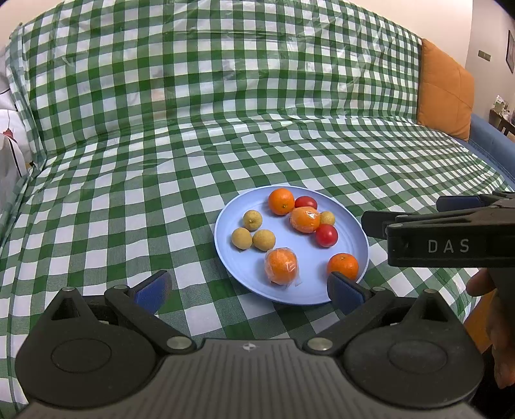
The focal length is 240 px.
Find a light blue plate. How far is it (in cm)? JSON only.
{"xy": [245, 265], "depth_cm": 28.5}
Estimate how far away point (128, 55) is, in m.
0.41
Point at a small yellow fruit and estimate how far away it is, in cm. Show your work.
Position in the image: (242, 239)
Endpoints: (233, 232), (251, 244)
Span in pixels = √((251 − 233)² + (244 − 232)²) = 22 px
Physical span ≈ 2.7 cm
Distance from the camera = focal length × physical span ÷ span in pixels = 240 × 2.7 ÷ 22 = 29.5 cm
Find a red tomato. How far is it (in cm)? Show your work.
Position in the image: (326, 234)
Endpoints: (315, 234), (338, 236)
Span in pixels = √((338 − 315)² + (236 − 234)²) = 23 px
Physical span ≈ 3.1 cm
Distance from the camera = focal length × physical span ÷ span in pixels = 240 × 3.1 ÷ 23 = 32.3 cm
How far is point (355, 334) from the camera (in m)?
0.06
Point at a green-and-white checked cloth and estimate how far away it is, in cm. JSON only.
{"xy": [161, 109], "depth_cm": 52.9}
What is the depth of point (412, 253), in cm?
9.5
